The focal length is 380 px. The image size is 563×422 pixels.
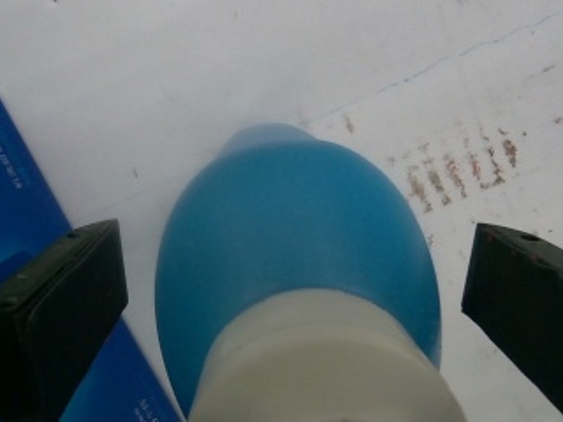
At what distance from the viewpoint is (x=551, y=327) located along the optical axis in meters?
0.07

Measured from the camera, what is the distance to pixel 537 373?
78 millimetres

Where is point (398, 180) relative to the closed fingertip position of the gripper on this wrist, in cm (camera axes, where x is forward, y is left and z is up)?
(11.6, -6.7, 2.6)

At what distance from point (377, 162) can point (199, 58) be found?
11.7 cm

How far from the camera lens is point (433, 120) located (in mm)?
225

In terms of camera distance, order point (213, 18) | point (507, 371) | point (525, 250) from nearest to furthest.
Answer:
point (525, 250)
point (213, 18)
point (507, 371)

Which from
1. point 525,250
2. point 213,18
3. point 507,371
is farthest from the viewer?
point 507,371

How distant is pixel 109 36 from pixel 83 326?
0.591 feet

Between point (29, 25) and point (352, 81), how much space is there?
17.9 centimetres

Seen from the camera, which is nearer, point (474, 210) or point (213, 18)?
point (213, 18)

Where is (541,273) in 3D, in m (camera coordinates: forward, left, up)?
(0.075, -0.049, -0.012)

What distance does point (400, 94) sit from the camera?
0.721 ft

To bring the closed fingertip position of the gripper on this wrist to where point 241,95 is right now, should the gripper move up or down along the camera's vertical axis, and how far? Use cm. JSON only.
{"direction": "up", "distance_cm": 7.2}

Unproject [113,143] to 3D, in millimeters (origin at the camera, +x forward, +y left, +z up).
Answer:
(212, 96, 39)

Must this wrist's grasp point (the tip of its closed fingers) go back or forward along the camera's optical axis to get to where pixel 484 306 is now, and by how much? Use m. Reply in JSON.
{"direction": "back", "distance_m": 0.022}

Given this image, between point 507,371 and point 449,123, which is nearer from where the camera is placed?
point 449,123

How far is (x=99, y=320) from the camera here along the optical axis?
0.277 ft

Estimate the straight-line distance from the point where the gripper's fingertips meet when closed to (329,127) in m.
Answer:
0.12

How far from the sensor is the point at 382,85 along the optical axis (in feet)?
0.71

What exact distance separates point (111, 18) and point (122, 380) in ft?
0.66

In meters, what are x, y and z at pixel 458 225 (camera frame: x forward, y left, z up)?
(0.242, -0.108, -0.009)

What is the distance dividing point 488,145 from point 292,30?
13.1 cm

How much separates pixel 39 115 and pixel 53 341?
0.19 m

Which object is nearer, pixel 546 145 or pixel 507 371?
pixel 546 145

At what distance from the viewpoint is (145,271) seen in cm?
23.0

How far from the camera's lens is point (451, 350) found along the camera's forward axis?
0.27 metres

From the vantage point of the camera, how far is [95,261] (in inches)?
3.28
